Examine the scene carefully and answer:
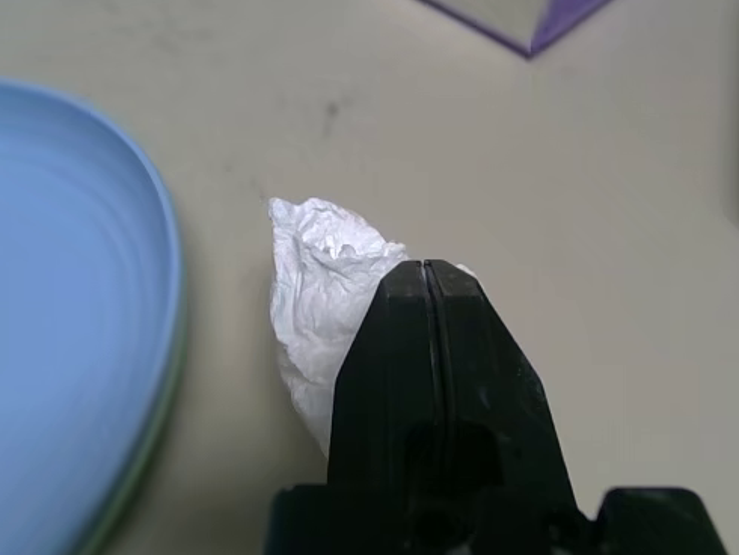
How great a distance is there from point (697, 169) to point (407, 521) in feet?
0.688

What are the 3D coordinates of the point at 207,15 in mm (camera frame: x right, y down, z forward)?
(-77, -124, 273)

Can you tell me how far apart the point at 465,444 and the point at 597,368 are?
11.0 cm

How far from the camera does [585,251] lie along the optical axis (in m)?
0.199

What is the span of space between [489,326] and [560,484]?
29 mm

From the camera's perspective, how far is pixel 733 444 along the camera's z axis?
16.3 centimetres

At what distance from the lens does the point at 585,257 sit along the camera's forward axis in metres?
0.198

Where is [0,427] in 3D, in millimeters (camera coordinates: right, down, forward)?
(-96, 39, 156)

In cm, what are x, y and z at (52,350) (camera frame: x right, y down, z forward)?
(-8.9, 2.0, 16.7)

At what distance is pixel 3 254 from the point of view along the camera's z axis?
0.183 meters

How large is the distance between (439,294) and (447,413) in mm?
26

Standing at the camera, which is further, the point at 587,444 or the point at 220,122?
the point at 220,122

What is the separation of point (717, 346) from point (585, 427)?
5.2 cm

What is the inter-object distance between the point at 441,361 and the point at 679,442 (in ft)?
0.367

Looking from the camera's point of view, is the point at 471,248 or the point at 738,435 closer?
the point at 738,435

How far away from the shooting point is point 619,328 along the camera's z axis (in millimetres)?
183

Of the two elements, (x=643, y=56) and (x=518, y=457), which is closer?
(x=518, y=457)

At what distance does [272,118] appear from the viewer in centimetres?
23.5

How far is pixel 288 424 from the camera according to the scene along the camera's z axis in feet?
0.548

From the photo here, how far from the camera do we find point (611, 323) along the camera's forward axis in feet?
0.605

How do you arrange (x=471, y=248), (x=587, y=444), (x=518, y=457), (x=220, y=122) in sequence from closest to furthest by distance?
(x=518, y=457)
(x=587, y=444)
(x=471, y=248)
(x=220, y=122)

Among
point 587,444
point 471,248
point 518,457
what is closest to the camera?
point 518,457

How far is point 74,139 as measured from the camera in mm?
186
